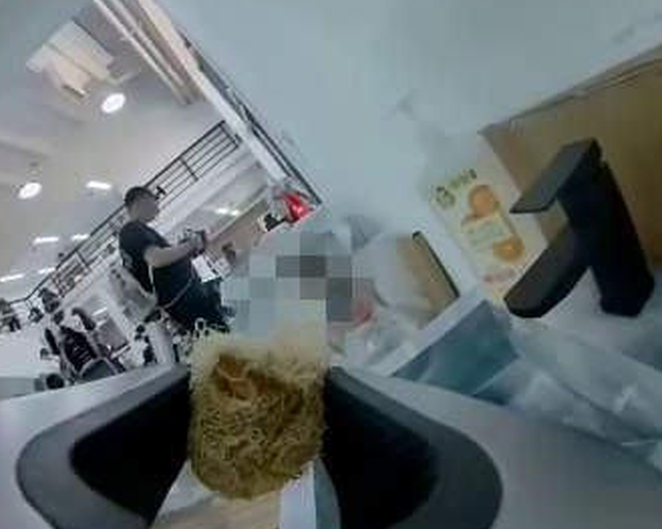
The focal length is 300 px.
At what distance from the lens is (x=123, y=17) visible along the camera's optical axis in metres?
2.868

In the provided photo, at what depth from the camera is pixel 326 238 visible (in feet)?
4.671

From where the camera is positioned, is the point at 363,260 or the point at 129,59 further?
the point at 129,59

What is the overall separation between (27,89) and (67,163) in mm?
1608

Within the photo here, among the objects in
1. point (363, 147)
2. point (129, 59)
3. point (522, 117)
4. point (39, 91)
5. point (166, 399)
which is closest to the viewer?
point (166, 399)

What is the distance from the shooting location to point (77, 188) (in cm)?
430.4

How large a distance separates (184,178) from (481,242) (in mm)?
5987

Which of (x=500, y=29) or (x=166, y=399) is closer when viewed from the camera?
(x=166, y=399)

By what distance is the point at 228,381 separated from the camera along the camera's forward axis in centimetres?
9.8

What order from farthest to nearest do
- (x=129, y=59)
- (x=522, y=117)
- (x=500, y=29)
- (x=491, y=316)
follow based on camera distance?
(x=129, y=59) → (x=491, y=316) → (x=522, y=117) → (x=500, y=29)

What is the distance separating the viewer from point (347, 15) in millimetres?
497

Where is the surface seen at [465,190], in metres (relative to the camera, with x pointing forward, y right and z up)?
(0.352, 0.163, 0.084)

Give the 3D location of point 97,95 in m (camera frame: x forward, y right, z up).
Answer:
(3.696, -3.931, 2.880)

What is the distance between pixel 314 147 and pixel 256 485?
5.184ft

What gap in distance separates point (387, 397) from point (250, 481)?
2.40 inches

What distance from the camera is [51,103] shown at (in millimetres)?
3143

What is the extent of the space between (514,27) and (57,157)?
6395mm

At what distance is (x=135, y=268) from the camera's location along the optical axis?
1.400 metres

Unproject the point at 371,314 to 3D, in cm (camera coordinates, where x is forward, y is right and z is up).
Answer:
(105.4, 13.8, -17.1)

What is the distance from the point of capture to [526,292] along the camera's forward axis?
243 mm

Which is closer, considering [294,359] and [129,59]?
[294,359]

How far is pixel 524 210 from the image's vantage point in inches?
9.22

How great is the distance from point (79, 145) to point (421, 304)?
597.4 centimetres
